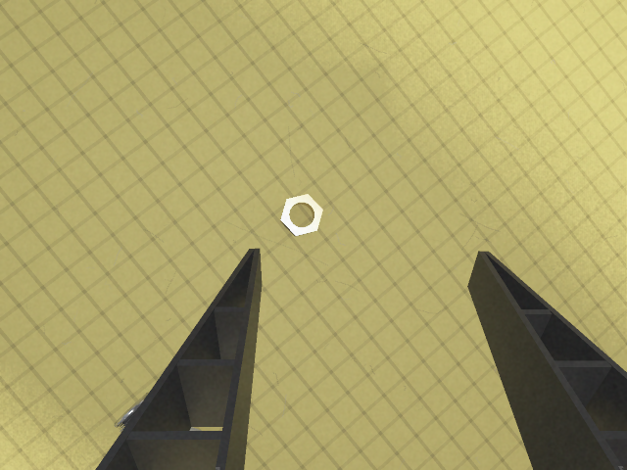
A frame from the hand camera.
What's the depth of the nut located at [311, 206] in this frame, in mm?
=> It's 190 millimetres away.
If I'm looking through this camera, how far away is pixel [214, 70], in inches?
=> About 7.7 inches.
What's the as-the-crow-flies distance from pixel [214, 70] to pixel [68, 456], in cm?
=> My estimate is 17.3 centimetres.
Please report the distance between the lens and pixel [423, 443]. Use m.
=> It's roughly 0.199 metres from the lens.
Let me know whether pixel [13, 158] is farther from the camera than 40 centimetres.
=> no
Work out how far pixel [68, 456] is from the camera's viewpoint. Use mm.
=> 183 millimetres or so.
